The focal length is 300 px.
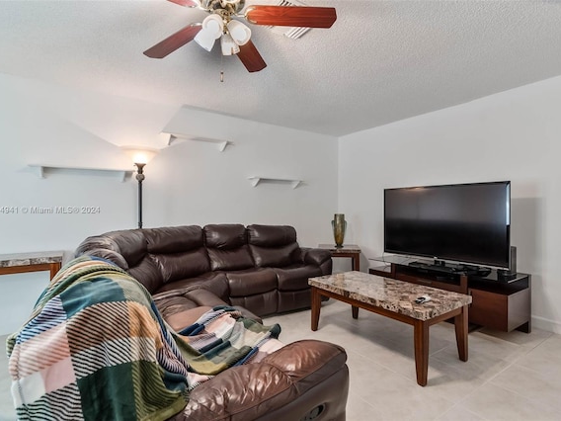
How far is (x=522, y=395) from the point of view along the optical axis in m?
1.80

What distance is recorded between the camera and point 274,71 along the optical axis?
8.66 feet

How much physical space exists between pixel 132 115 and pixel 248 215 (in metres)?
1.85

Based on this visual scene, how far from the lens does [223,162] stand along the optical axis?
4.01m

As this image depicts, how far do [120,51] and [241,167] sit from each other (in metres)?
2.02

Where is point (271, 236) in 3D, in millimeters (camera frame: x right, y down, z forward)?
(-117, 338, 3843)

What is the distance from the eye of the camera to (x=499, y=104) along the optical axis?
3090 millimetres

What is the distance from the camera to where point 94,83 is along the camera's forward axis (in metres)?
2.98

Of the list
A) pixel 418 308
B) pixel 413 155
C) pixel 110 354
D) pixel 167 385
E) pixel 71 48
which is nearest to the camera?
pixel 110 354

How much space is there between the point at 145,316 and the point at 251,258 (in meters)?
2.82

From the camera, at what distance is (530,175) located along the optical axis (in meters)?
2.88

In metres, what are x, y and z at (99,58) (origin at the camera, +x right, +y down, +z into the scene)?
(-1.49, -1.24, 2.49)

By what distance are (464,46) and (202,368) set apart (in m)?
2.74

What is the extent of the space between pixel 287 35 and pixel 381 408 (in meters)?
2.45

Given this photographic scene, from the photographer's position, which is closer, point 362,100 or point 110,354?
point 110,354

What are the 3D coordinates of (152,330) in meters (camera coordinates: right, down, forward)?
(-0.37, 0.35, 0.89)

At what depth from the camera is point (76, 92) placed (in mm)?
3103

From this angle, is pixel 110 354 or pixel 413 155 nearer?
pixel 110 354

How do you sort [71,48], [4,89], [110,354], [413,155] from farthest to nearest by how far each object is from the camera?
1. [413,155]
2. [4,89]
3. [71,48]
4. [110,354]

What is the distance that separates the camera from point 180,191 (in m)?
3.68

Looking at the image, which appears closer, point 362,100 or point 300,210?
point 362,100

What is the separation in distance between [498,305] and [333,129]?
3.14 m

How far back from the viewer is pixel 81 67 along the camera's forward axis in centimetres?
265
